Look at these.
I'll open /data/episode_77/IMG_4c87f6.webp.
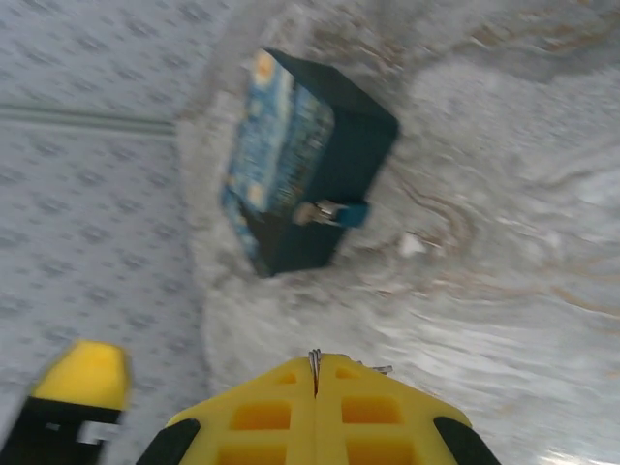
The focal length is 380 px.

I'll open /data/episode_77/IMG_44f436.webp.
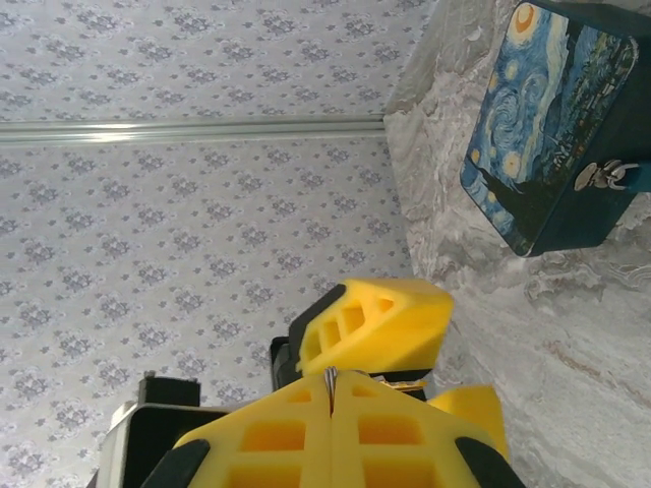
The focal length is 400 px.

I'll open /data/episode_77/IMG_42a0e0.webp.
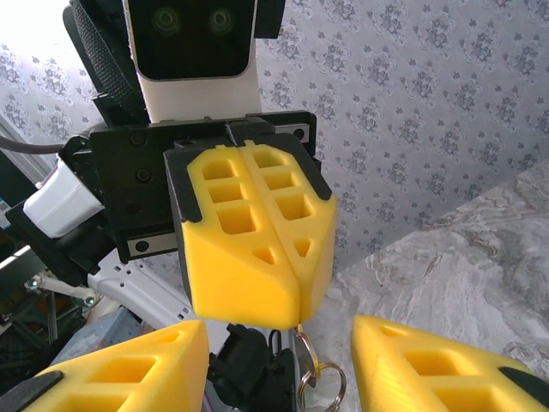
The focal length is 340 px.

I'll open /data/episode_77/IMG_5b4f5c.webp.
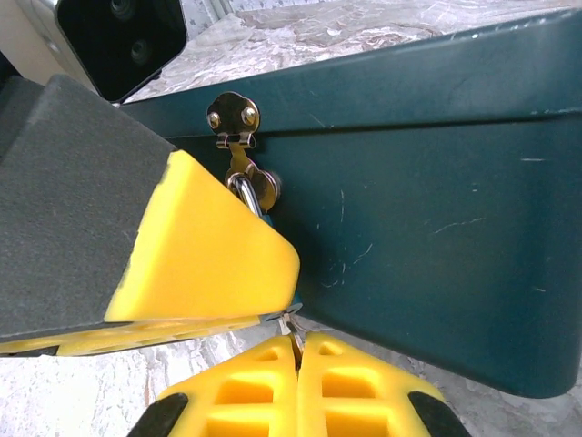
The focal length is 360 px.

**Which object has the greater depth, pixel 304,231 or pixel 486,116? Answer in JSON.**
{"estimate": "pixel 304,231"}

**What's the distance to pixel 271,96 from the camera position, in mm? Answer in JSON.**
{"estimate_mm": 93}

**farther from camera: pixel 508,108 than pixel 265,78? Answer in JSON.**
{"estimate": false}

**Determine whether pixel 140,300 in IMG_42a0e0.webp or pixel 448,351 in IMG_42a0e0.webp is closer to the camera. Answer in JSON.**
{"estimate": "pixel 448,351 in IMG_42a0e0.webp"}

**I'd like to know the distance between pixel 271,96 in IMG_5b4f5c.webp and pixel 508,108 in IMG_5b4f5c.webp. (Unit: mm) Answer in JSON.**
{"estimate_mm": 55}

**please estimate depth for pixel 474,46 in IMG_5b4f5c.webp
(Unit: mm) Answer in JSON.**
{"estimate_mm": 61}

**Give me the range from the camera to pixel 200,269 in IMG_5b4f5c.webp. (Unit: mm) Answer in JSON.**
{"estimate_mm": 70}

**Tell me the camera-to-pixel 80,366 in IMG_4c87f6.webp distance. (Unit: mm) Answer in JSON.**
{"estimate_mm": 236}

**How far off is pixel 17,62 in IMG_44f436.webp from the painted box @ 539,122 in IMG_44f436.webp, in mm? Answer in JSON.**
{"estimate_mm": 748}

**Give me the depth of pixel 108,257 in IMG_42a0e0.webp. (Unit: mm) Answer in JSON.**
{"estimate_mm": 435}

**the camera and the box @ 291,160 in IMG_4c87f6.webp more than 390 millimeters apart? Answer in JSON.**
{"estimate": false}

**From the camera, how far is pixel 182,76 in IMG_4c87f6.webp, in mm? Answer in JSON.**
{"estimate_mm": 712}

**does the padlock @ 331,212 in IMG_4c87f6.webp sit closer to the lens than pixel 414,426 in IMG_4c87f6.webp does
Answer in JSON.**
{"estimate": false}

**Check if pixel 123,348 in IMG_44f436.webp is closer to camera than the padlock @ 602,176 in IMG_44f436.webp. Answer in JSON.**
{"estimate": false}

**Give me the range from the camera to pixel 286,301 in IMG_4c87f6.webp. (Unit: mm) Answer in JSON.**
{"estimate_mm": 461}

